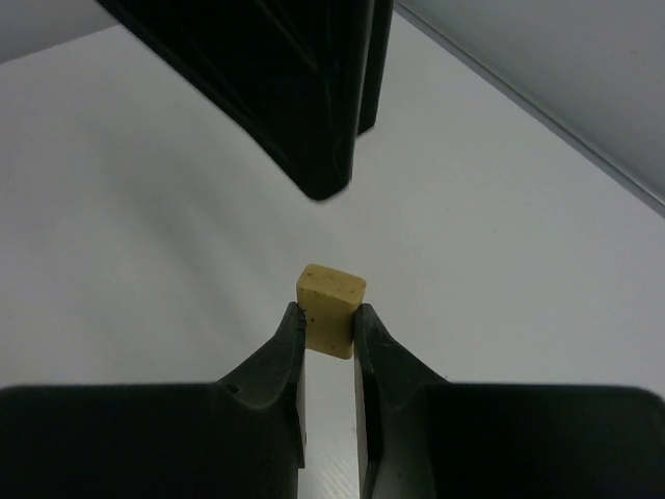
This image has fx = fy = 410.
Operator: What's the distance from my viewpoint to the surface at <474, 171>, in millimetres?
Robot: 475 millimetres
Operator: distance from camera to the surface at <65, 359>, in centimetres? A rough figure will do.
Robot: 33 centimetres
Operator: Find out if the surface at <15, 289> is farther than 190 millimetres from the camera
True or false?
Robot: True
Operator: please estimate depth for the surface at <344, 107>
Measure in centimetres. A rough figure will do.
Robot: 10 centimetres
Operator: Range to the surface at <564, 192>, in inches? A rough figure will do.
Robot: 19 inches
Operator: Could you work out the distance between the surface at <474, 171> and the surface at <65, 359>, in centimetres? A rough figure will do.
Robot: 45 centimetres
